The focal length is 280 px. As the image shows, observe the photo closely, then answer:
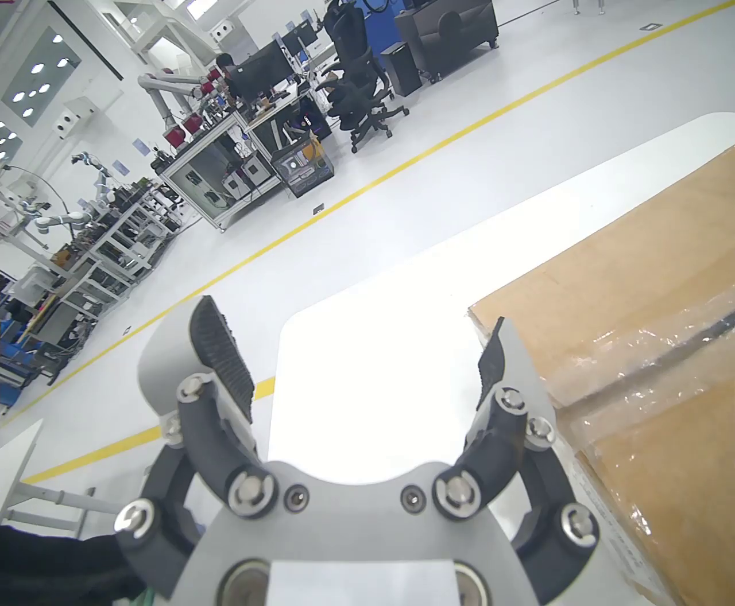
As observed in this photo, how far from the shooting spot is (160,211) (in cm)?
491.9

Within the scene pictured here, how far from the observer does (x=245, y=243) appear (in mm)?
2758

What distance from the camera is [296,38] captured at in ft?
12.707

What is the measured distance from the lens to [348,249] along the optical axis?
180.9 centimetres

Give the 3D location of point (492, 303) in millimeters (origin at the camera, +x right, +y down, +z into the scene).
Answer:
(125, -2, 254)

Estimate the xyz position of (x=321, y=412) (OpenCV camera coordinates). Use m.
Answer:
(-0.064, 0.187, 0.476)

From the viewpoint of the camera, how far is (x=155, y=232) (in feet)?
14.416

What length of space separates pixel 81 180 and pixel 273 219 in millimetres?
5421

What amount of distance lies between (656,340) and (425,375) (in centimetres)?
28.2

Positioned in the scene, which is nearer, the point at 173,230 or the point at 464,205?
the point at 464,205

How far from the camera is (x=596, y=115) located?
56.46 inches

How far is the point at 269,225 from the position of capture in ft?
8.880

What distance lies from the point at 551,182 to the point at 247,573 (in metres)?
1.734

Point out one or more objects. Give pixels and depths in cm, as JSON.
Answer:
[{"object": "box", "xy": [612, 283], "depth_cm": 21.0}]

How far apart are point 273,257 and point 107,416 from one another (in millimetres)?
1878

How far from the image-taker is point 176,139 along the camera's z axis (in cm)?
290.5

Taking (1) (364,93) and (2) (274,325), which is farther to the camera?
(1) (364,93)
